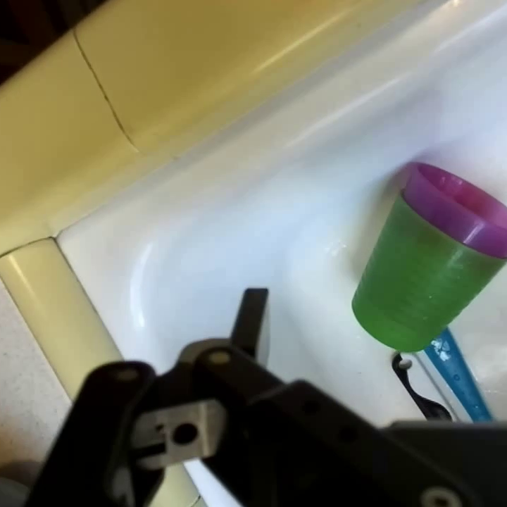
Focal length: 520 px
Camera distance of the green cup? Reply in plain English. Looking through the camera, the green cup is about 29.0 centimetres away.
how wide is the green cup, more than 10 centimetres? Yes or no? no
